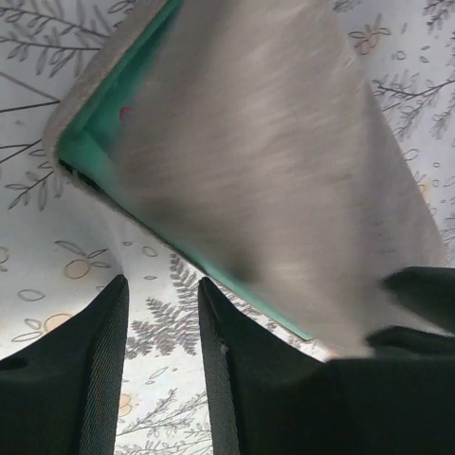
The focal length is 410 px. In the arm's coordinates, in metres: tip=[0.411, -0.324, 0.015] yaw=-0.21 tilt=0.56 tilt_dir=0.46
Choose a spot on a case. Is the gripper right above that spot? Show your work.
Case: at (259, 142)
Where the gripper would land: (155, 271)
Error right in the image ≈ 0.024 m
Error up in the image ≈ 0.053 m
Image right, in the arm's axes = (cos(yaw), sin(yaw)) = (cos(-0.21), sin(-0.21)) = (0.978, -0.208)
Image up, in the arm's axes = (-sin(yaw), cos(yaw)) = (0.208, 0.978)
Move = error right · image right + error up · image up = 0.024 · (0.978, -0.208) + 0.053 · (0.208, 0.978) = (0.034, 0.047) m
Goal = tip + move = (0.411, -0.324) + (0.034, 0.047) = (0.445, -0.277) m
Length of the move = √(0.034² + 0.047²) = 0.058 m
Lined up (within 0.02 m)? 0.058 ≥ 0.02, so no
